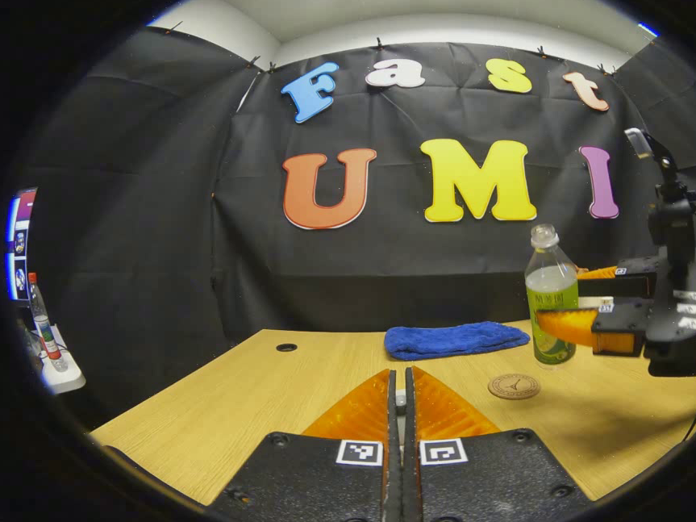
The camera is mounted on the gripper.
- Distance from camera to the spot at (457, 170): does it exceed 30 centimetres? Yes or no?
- yes
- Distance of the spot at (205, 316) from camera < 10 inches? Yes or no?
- no
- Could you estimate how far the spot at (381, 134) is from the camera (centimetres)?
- The camera is 75.7 centimetres from the spot at (381, 134).
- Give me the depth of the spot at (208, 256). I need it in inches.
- I'd say 31.3 inches.
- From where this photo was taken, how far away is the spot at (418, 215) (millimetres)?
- I'd say 702 millimetres.
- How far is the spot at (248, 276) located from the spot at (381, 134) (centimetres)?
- Approximately 68.6 centimetres.
